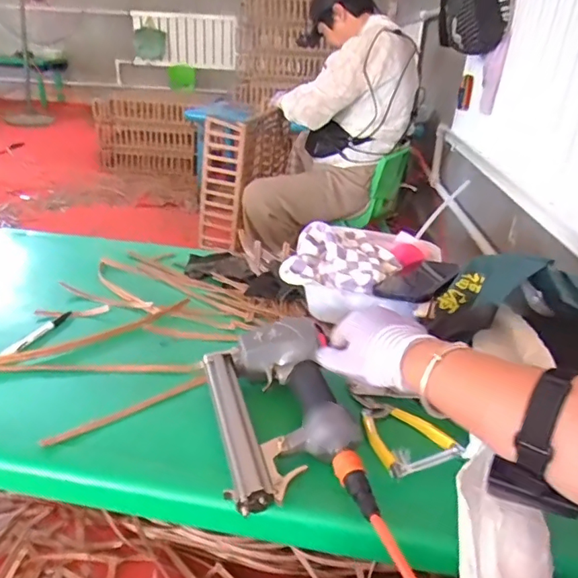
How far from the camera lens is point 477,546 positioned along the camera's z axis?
425 millimetres

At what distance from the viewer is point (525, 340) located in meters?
0.573

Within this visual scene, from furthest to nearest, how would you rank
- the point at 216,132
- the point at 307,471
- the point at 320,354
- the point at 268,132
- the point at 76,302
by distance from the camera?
the point at 268,132 → the point at 216,132 → the point at 76,302 → the point at 320,354 → the point at 307,471

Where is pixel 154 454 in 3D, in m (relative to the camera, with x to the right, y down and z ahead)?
(-0.139, 0.171, 0.533)

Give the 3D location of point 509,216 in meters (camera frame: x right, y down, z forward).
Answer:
(0.583, -0.191, 1.372)

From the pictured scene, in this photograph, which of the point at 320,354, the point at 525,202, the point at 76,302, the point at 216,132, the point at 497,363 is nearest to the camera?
the point at 497,363

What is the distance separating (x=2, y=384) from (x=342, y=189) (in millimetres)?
1285

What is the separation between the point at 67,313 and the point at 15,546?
0.528m

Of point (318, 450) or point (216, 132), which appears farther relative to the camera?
point (216, 132)

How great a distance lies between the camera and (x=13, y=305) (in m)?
0.786

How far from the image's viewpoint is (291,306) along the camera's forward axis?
81.0cm

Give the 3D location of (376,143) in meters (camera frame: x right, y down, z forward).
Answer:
(0.283, -0.470, 1.674)

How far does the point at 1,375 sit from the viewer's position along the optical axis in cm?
63.9

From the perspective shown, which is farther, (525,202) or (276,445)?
(525,202)

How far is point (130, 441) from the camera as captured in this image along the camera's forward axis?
1.793 feet

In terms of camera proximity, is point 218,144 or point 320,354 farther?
point 218,144

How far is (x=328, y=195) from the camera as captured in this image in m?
1.702

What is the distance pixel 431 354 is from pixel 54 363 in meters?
0.475

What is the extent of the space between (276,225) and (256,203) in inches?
4.03

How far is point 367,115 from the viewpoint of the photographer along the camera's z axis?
164.5 cm

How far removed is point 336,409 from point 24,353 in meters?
0.412

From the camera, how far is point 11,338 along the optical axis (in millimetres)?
717

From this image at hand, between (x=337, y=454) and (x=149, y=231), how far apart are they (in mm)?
2067
